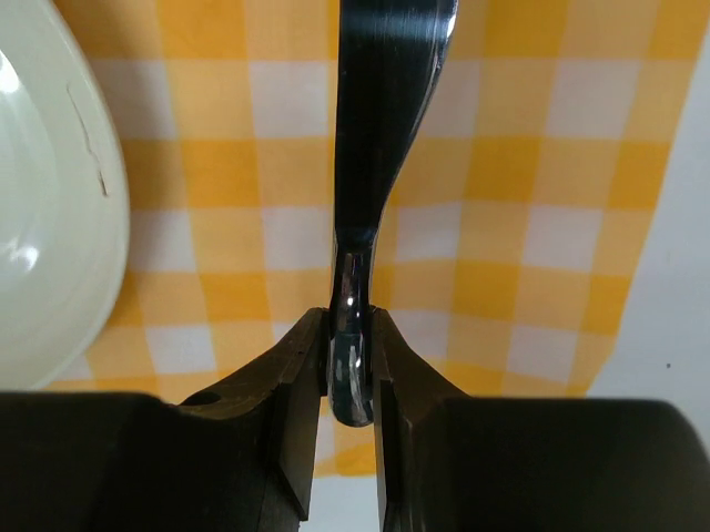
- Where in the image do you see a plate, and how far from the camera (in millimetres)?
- [44, 222], 150 mm
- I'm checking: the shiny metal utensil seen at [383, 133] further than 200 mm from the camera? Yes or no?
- No.
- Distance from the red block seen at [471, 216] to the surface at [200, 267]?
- Can't see any red block.
